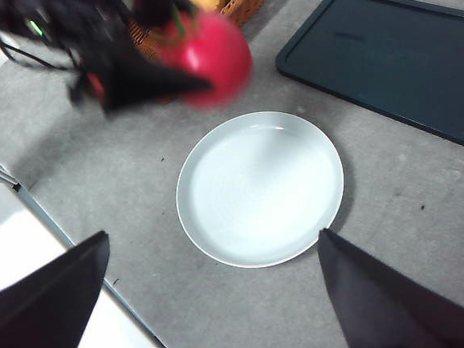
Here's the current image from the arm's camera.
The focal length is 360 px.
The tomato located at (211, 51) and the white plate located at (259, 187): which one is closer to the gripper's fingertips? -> tomato
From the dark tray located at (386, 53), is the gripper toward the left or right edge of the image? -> left
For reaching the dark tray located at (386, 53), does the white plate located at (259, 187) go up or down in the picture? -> up
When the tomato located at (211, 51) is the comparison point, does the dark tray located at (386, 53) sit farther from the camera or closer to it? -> farther
